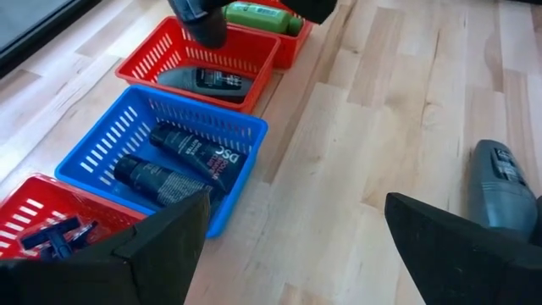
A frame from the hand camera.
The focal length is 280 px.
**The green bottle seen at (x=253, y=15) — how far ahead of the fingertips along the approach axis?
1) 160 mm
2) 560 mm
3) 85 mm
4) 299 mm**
4

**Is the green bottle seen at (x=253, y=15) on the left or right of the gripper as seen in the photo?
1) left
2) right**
1

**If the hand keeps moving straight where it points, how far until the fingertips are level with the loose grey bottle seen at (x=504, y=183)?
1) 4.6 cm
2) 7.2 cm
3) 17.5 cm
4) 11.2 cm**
4

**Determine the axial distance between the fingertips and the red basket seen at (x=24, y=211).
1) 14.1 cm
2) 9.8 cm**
2

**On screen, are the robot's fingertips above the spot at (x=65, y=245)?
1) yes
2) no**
1

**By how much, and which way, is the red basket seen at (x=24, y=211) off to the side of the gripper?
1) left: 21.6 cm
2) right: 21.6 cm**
1

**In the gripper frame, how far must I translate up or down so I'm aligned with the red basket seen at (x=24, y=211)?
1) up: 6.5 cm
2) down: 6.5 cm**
2

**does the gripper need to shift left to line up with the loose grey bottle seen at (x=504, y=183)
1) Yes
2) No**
2

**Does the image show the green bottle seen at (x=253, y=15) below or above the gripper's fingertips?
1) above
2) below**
1

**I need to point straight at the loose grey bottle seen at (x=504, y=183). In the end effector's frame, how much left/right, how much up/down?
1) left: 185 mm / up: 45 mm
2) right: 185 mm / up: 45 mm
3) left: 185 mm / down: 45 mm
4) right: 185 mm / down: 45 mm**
4

